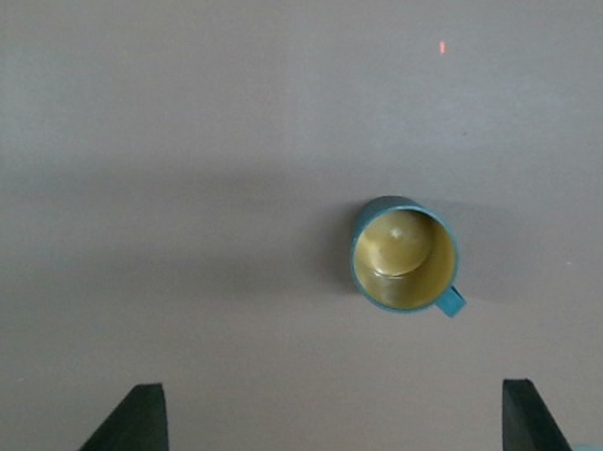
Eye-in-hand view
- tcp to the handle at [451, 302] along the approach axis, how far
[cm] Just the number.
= 27.6
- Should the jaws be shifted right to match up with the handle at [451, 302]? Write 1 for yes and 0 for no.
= 1
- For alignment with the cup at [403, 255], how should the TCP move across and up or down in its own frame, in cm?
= right: 4.2, then down: 4.7
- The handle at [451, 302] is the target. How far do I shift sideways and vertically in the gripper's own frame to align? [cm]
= right: 7.6, then down: 6.6
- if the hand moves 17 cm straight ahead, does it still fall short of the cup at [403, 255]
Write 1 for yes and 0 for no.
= 1
